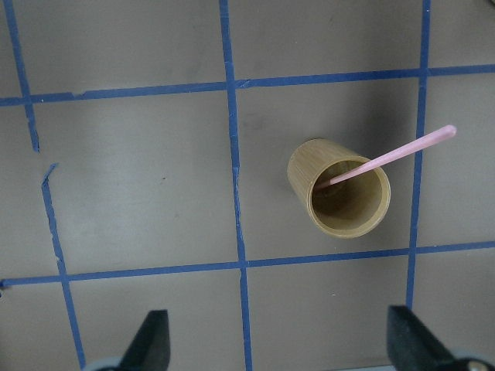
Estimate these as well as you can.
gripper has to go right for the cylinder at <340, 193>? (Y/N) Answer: Y
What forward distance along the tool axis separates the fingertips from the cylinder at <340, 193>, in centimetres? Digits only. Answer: 29.2
